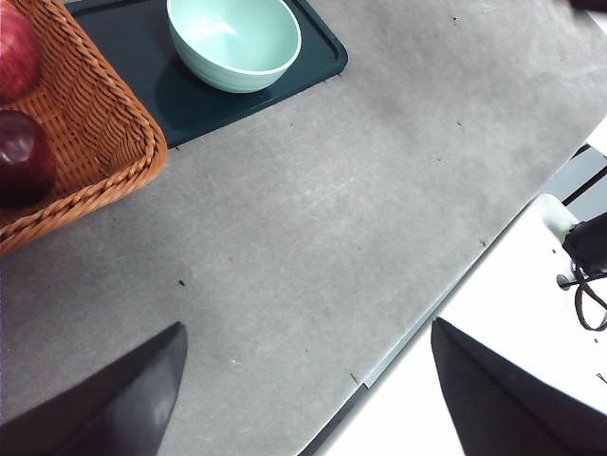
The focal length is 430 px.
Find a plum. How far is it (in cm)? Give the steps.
Position in the image: (24, 157)
Edge pixels: (27, 116), (27, 205)
Size in the image = 205 − 116 = 89 px
Real size ≈ 6.0 cm
Distance = focal length × real size ÷ size in the image = 430 × 6.0 ÷ 89 = 29.0 cm
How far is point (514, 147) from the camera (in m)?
0.563
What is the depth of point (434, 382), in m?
0.383
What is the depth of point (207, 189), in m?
0.378
